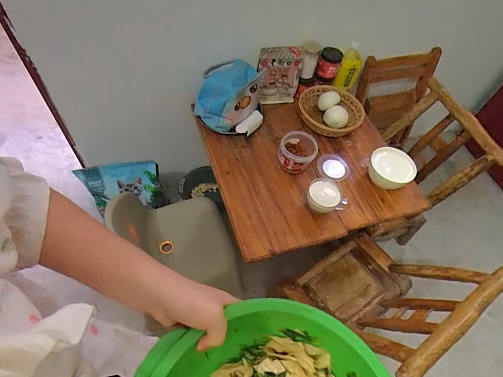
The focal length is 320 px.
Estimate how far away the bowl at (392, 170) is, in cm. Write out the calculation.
Opposite edges: (367, 167), (416, 167)
True span ≈ 16.5 cm
Apparent span = 416 - 367 = 49 px
Depth = focal length · true span / apparent span = 320 · 16.5 / 49 = 107.8 cm
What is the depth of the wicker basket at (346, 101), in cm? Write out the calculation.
Opposite edges: (298, 109), (364, 109)
True span ≈ 25.8 cm
Apparent span = 364 - 298 = 66 px
Depth = focal length · true span / apparent span = 320 · 25.8 / 66 = 125.1 cm
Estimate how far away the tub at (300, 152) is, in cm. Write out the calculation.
Opposite edges: (297, 130), (297, 173)
True span ≈ 14.5 cm
Apparent span = 173 - 130 = 43 px
Depth = focal length · true span / apparent span = 320 · 14.5 / 43 = 107.9 cm
